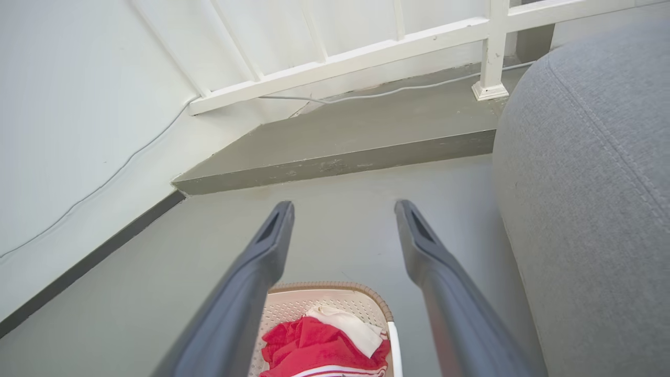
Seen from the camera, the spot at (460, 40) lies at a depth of 0.543 m.
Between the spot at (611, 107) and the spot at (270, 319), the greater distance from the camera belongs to the spot at (270, 319).
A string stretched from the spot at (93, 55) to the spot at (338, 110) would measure 0.651 m.
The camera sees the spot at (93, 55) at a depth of 0.596 m.
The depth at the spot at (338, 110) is 0.822 m.
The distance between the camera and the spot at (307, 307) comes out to 0.429 m.
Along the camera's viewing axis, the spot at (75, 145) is 0.655 m out.
